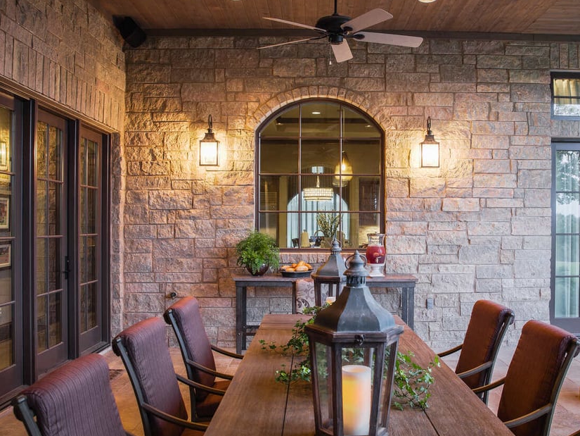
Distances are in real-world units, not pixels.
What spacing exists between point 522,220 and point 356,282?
4.60 meters

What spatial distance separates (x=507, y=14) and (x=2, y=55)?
12.9 ft

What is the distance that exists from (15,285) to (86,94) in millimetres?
1599

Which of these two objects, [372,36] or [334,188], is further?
[334,188]

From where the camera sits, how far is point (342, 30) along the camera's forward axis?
3.63m

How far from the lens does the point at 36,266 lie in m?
4.13

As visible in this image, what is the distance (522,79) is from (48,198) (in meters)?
4.30

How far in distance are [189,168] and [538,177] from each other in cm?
333

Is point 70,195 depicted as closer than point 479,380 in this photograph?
No

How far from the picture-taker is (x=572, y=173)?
566 centimetres

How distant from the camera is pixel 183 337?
2.57 meters

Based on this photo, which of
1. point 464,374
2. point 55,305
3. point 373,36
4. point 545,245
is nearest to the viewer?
point 464,374

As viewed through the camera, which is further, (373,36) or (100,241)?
(100,241)

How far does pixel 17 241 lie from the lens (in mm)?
3996

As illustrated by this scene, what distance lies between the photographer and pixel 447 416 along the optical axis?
1588mm

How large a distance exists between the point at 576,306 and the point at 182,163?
4132mm

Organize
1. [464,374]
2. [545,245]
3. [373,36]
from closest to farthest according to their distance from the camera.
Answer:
[464,374], [373,36], [545,245]

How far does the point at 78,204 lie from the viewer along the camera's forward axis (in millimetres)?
4845

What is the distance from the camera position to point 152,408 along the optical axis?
76.7 inches

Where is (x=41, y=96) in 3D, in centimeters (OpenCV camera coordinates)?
(-164, -80, 408)

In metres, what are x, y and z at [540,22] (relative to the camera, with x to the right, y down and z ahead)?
(2.29, -1.78, 5.21)

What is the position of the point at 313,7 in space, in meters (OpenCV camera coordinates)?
(0.21, -1.77, 4.99)

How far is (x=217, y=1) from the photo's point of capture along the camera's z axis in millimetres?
4897
